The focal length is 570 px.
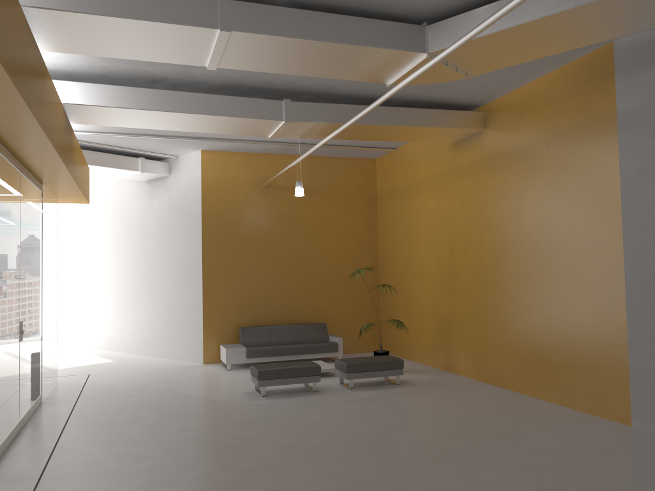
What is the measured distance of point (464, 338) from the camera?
976 centimetres

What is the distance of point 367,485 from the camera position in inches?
192

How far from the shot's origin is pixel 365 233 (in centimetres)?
1313

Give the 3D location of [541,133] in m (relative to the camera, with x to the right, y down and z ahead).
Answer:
(2.98, -1.56, 7.90)

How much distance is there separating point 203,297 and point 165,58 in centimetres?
675

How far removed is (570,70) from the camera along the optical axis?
7.36 metres

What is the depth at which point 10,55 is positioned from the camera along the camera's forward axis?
13.4 ft

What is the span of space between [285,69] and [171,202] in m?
7.13

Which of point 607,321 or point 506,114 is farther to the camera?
point 506,114

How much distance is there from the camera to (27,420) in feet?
24.1

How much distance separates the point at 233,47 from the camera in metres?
5.68

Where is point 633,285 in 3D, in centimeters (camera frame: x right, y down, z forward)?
(351, 46, 650)

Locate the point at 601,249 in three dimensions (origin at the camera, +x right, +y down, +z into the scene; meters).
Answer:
(3.33, 0.05, 6.89)

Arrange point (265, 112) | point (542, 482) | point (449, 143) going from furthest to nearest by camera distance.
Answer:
1. point (449, 143)
2. point (265, 112)
3. point (542, 482)

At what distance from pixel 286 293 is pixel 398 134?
4.77m

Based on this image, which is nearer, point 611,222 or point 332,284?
point 611,222

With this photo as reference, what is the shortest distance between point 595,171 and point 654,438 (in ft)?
10.2

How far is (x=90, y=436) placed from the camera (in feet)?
21.6

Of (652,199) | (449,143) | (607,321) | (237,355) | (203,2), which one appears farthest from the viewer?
(237,355)

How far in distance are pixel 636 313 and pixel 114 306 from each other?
38.9 ft

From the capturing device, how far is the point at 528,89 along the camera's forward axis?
8153 millimetres

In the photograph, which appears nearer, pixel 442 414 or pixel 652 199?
pixel 652 199

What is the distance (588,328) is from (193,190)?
8260 mm
